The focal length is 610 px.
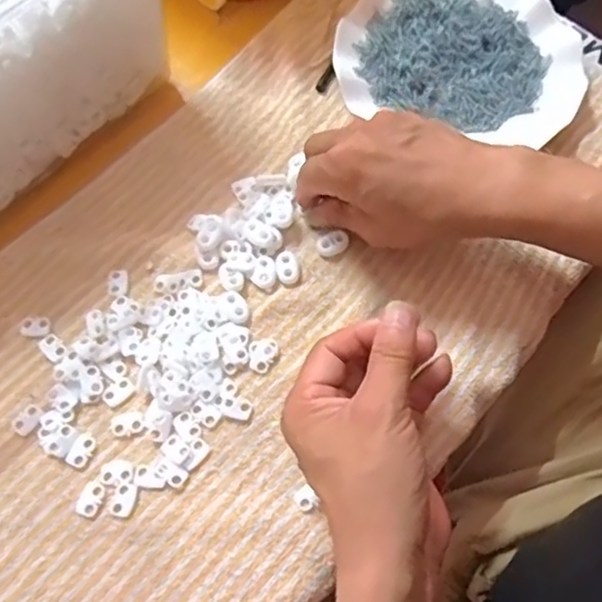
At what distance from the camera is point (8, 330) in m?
0.40

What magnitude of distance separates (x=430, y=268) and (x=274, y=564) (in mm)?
209

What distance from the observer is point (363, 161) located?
339 mm

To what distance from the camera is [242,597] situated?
1.088 feet

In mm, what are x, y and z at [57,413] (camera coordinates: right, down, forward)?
(-144, 67, 373)

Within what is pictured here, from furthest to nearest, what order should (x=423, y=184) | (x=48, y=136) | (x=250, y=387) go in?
(x=48, y=136)
(x=250, y=387)
(x=423, y=184)

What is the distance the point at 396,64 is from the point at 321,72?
0.06 m

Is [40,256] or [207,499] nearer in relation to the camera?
[207,499]

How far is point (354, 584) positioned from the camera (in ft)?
0.84

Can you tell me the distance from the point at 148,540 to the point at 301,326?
153 mm

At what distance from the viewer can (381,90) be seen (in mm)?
449

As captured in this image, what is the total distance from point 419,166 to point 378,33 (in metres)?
0.18

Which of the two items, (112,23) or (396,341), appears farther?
(112,23)

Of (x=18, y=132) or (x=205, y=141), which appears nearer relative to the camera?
(x=18, y=132)

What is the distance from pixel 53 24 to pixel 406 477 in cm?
31.1

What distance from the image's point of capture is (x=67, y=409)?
37.4 cm

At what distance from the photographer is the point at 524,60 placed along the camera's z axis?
45.8 cm

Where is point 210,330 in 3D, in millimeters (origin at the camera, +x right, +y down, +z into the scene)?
(-56, 19, 388)

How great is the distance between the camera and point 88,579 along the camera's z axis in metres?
0.34

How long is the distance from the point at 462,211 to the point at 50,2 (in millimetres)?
256

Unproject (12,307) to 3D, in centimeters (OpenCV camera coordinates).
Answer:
(-18.5, 0.4, 40.6)

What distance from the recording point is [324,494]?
0.28 metres

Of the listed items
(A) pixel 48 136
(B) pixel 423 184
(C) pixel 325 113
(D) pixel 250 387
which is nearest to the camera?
(B) pixel 423 184
